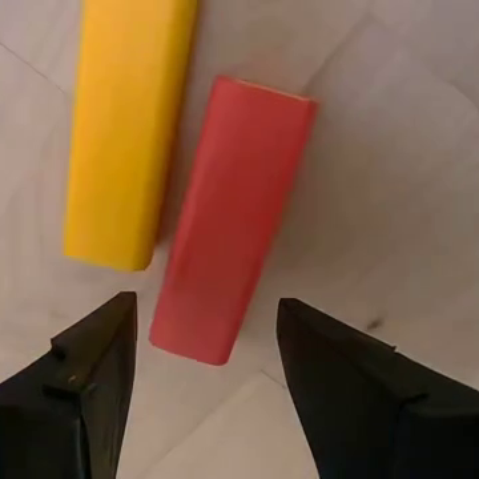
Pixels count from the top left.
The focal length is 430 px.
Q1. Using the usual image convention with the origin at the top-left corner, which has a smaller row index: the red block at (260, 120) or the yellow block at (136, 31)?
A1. the yellow block

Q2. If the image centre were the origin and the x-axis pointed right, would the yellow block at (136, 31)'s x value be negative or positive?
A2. negative

